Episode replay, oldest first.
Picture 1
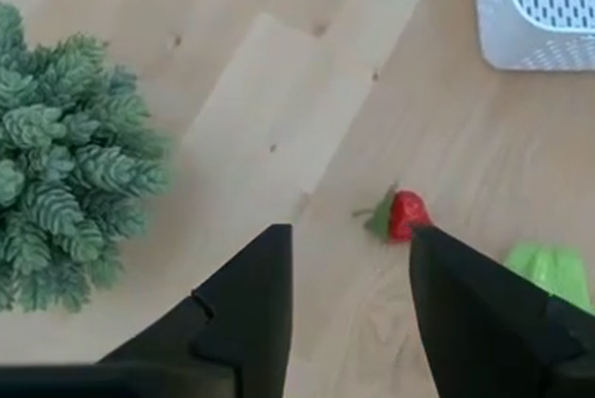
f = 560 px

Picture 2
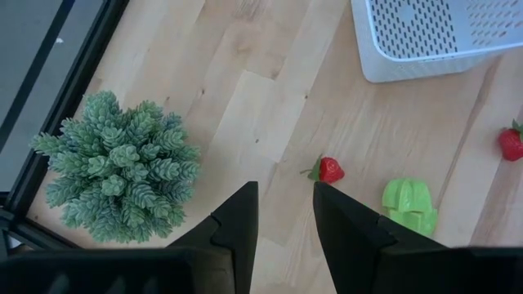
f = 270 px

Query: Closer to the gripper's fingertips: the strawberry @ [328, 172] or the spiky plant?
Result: The spiky plant.
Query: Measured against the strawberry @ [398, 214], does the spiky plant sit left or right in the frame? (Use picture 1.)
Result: Left.
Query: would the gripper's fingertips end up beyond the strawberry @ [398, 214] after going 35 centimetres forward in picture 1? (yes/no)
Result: Yes.
